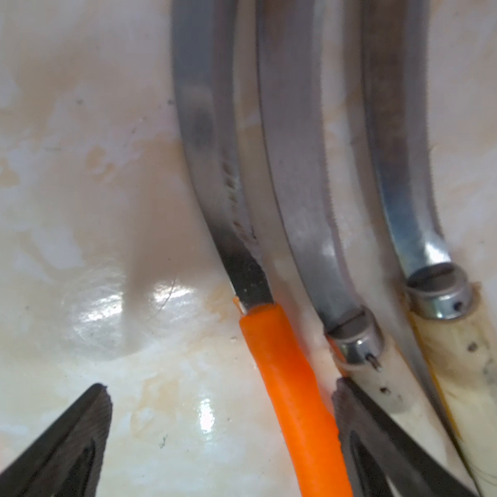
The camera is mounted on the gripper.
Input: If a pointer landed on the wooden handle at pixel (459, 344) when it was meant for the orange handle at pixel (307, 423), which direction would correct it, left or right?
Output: left
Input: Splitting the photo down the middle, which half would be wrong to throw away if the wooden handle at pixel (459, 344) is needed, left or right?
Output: right
